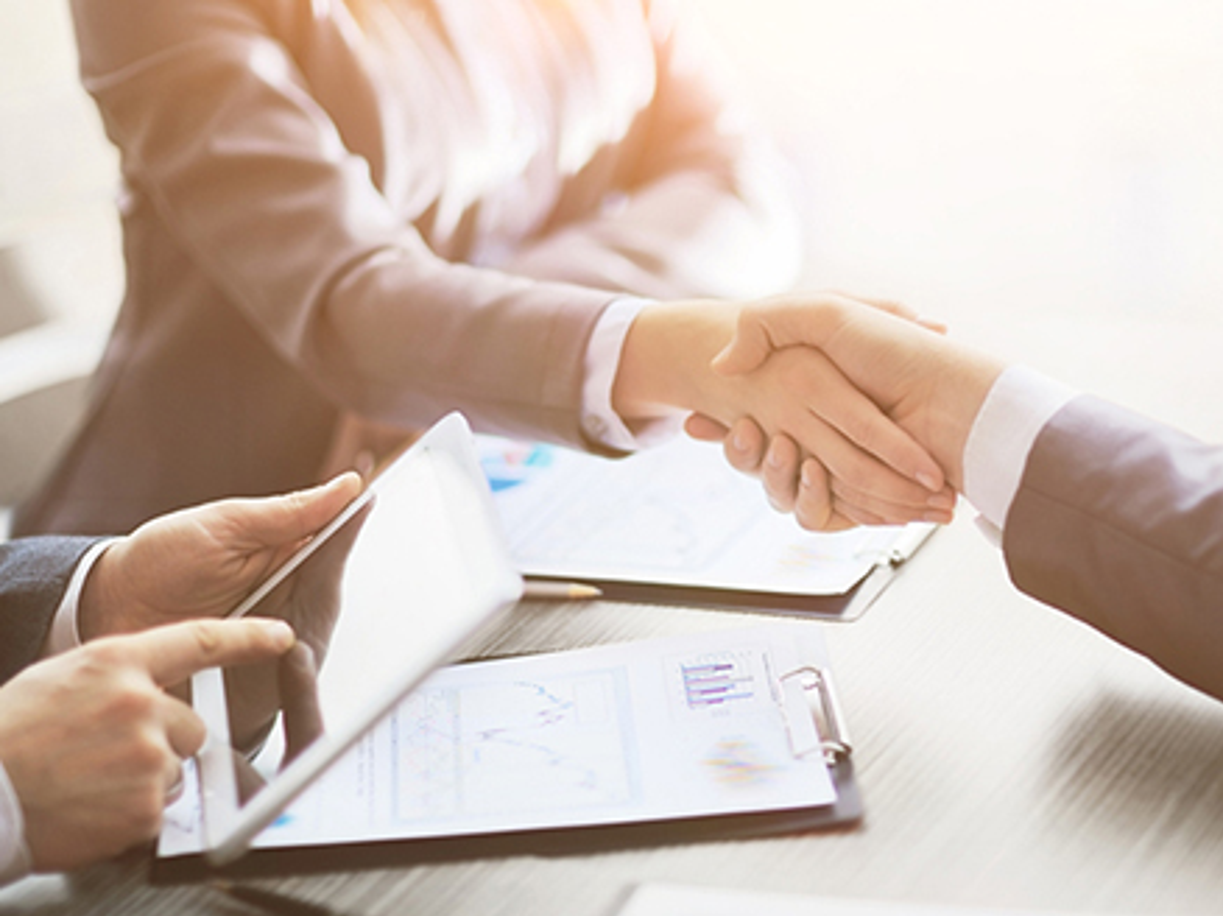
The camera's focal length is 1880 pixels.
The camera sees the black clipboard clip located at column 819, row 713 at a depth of 33.4 in.
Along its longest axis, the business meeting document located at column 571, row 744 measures 11.4 in.
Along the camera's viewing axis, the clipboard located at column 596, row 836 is 30.9 in out.
